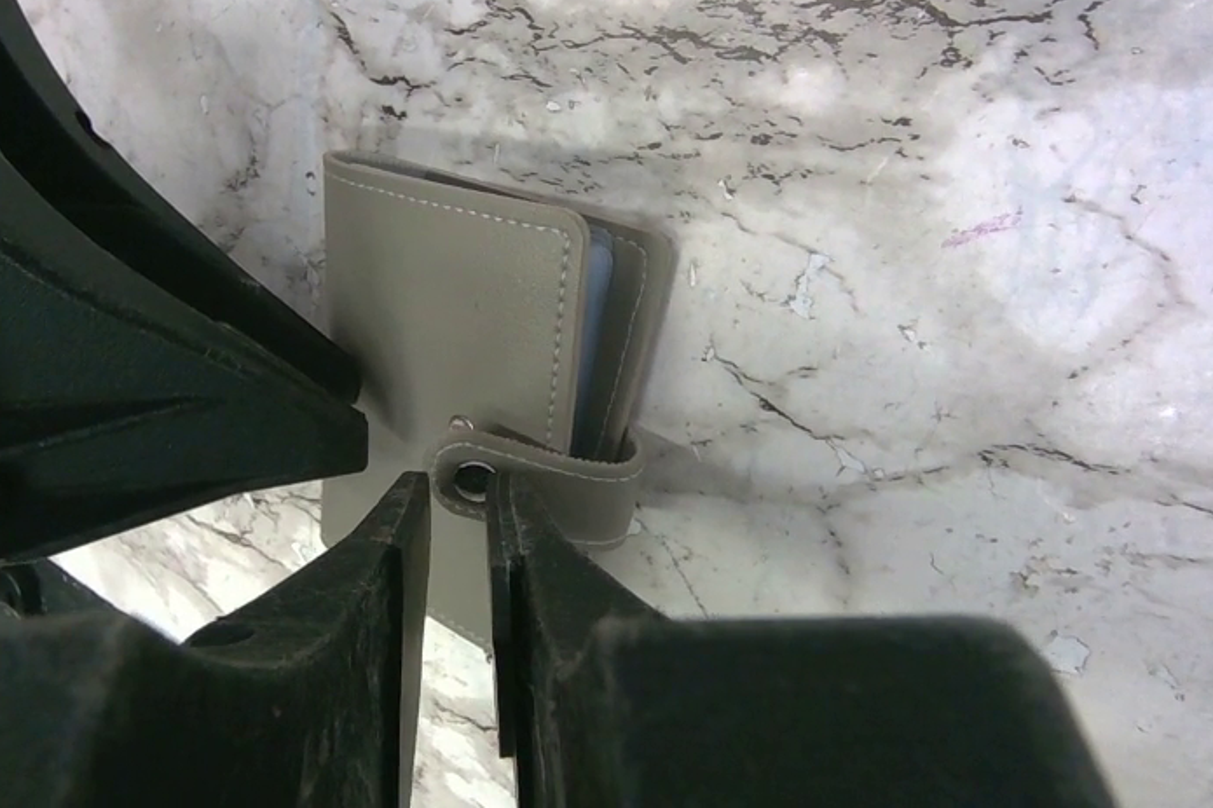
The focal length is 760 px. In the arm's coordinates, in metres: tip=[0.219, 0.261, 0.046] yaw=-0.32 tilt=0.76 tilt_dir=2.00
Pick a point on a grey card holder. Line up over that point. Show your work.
Grey card holder: pixel (498, 292)
Going straight down, the gripper lands at: (470, 481)
Error right in the image: about 0.002 m
Error up in the image: about 0.038 m
Image right, in the arm's axes = (cos(yaw), sin(yaw)) = (cos(-0.32), sin(-0.32)) = (0.949, -0.315)
Image up, in the arm's axes = (-sin(yaw), cos(yaw)) = (0.315, 0.949)
Move = error right * image right + error up * image up = 0.002 * (0.949, -0.315) + 0.038 * (0.315, 0.949) = (0.014, 0.035) m
New position = tip + move = (0.219, 0.261) + (0.014, 0.035) = (0.233, 0.296) m
Distance to move = sqrt(0.014^2 + 0.035^2) = 0.038 m
Lined up to begin with (within 0.02 m)? 0.038 >= 0.02, so no
